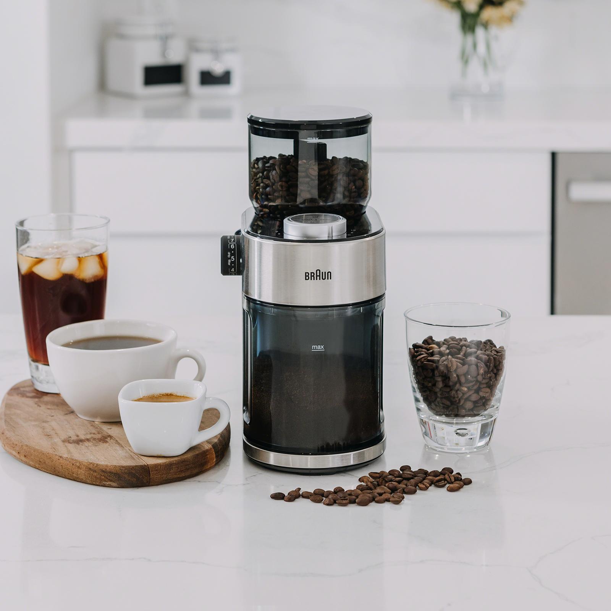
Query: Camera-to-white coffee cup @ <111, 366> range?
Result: roughly 97.9 centimetres
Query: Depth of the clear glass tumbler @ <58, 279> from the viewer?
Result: roughly 108.4 centimetres
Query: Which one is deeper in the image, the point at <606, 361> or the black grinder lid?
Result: the point at <606, 361>
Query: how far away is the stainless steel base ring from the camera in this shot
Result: roughly 94.0 centimetres
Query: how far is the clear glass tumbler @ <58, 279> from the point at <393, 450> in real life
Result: roughly 30.9 centimetres
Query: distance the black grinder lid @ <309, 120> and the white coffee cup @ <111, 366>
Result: roughly 23.1 centimetres
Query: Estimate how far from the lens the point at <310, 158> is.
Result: roughly 93.5 centimetres
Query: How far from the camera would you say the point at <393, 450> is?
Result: roughly 99.3 centimetres
